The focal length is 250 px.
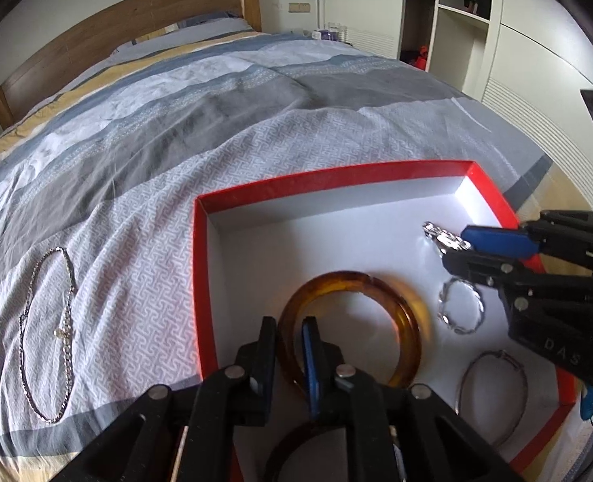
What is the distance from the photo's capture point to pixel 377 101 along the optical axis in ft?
0.917

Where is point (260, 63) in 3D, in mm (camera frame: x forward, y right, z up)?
(427, -72, 379)

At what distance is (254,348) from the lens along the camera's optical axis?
94mm

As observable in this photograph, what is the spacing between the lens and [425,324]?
0.412 feet

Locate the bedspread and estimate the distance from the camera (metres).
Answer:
[210, 120], 0.250 metres

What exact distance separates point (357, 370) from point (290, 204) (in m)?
0.104

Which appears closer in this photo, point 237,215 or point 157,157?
point 237,215

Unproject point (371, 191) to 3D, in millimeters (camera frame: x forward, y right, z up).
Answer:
(159, 50, 34)

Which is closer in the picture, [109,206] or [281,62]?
[109,206]

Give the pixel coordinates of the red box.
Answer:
(332,179)

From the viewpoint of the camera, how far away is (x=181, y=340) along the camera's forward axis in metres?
0.119

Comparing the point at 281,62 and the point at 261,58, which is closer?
the point at 281,62

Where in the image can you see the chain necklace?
[46,334]

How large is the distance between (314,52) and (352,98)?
1.150 feet

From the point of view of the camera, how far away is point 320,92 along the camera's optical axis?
29.5 cm

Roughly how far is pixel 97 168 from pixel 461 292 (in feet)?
1.262

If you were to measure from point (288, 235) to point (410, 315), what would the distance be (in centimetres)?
8.7

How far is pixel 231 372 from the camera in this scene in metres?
0.072

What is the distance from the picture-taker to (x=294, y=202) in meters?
0.151

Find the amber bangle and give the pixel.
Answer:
(356, 330)

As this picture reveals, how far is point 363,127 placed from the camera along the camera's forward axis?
0.226m
